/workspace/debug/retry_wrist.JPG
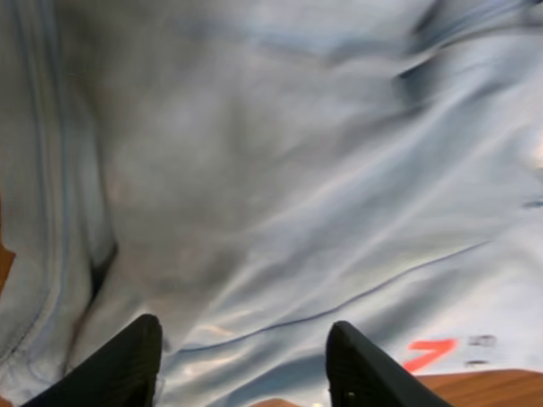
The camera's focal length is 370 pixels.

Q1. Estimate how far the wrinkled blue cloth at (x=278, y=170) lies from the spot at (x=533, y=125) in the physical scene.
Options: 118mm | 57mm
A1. 118mm

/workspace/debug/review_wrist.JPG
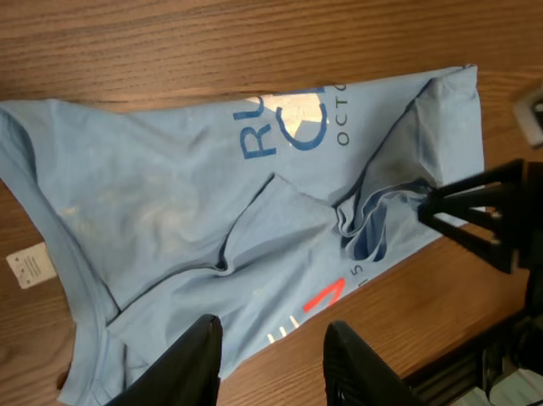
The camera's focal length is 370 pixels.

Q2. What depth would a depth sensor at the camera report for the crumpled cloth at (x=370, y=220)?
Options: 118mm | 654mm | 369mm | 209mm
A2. 369mm

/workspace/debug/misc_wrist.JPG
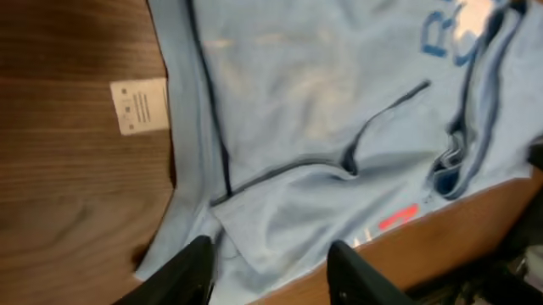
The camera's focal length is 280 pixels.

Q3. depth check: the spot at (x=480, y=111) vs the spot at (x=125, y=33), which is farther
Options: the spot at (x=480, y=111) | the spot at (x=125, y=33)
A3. the spot at (x=480, y=111)

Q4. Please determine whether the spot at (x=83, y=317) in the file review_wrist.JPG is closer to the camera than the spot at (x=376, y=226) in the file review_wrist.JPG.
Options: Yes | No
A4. Yes

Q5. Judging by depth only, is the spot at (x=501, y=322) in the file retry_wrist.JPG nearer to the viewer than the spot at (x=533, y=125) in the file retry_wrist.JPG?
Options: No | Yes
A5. No

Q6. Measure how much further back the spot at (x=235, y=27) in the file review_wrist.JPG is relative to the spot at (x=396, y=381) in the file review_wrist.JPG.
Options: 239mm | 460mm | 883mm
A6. 239mm

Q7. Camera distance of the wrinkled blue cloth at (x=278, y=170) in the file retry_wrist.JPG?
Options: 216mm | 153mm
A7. 153mm

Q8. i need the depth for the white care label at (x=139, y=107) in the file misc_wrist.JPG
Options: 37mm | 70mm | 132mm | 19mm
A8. 132mm

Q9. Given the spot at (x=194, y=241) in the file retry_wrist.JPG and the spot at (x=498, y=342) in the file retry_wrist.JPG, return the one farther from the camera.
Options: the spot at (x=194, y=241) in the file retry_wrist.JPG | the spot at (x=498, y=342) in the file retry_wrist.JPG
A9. the spot at (x=498, y=342) in the file retry_wrist.JPG

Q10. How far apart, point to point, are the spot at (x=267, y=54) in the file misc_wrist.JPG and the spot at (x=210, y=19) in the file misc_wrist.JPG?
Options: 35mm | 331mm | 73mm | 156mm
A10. 35mm

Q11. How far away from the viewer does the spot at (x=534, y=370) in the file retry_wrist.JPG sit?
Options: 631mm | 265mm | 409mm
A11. 265mm

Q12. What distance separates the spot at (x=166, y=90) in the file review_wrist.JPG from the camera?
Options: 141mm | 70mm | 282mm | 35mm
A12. 282mm

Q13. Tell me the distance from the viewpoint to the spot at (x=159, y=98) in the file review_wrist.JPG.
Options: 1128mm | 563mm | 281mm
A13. 281mm

